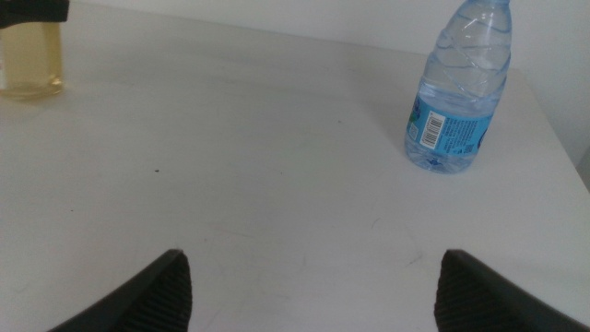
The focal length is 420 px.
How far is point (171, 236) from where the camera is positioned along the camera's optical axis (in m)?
0.294

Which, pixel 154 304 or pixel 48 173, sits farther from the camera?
pixel 48 173

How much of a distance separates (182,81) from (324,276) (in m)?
0.291

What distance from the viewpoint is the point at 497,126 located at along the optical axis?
0.452 meters

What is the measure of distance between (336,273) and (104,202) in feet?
0.587

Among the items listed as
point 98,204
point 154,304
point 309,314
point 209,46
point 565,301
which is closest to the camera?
point 154,304

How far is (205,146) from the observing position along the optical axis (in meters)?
0.379

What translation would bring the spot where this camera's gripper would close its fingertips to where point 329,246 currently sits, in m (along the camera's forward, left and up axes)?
(0.180, -0.018, -0.027)

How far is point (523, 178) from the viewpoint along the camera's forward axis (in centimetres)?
38.2

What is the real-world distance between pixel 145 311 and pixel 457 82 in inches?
11.84

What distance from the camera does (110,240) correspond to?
286 millimetres

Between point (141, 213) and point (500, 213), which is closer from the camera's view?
point (141, 213)

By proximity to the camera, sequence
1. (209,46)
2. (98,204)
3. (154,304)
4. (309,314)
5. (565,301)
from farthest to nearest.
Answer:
1. (209,46)
2. (98,204)
3. (565,301)
4. (309,314)
5. (154,304)

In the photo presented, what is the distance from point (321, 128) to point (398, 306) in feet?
0.664

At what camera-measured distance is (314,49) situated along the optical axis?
0.574m

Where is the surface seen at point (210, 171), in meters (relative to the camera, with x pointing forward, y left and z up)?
(0.352, 0.071, -0.005)

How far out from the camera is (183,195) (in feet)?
1.073

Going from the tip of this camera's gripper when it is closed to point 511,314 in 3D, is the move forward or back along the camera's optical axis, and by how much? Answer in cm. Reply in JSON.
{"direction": "back", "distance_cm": 3.6}

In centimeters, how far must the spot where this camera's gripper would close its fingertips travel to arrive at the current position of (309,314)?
14.8

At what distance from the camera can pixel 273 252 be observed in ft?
0.952

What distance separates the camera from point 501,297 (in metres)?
0.087

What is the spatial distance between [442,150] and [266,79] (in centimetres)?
22.6

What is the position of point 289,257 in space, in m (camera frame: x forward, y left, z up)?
(0.287, 0.003, -0.064)

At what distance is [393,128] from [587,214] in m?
0.182

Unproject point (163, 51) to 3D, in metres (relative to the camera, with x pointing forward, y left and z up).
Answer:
(0.523, 0.164, 0.143)

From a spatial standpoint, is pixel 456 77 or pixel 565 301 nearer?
pixel 565 301

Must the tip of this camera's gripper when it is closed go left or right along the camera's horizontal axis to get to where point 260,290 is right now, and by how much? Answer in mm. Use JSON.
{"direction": "left", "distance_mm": 28}
